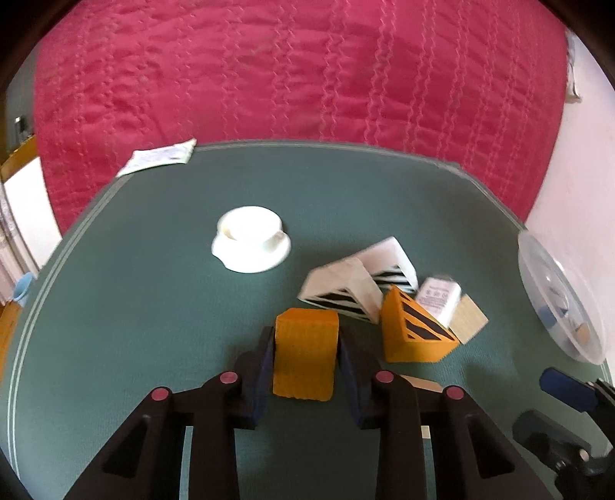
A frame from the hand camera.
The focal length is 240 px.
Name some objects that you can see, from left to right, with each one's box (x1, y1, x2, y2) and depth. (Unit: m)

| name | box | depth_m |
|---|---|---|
| white saucer | [211, 233, 291, 273] | 0.174 |
| white cup | [212, 206, 290, 273] | 0.169 |
| white striped triangular block | [298, 258, 382, 323] | 0.142 |
| white striped triangular block | [353, 237, 418, 294] | 0.169 |
| wooden block | [381, 287, 460, 362] | 0.118 |
| wooden block | [401, 375, 443, 393] | 0.120 |
| small white box | [415, 277, 461, 328] | 0.144 |
| wooden block | [450, 295, 489, 344] | 0.149 |

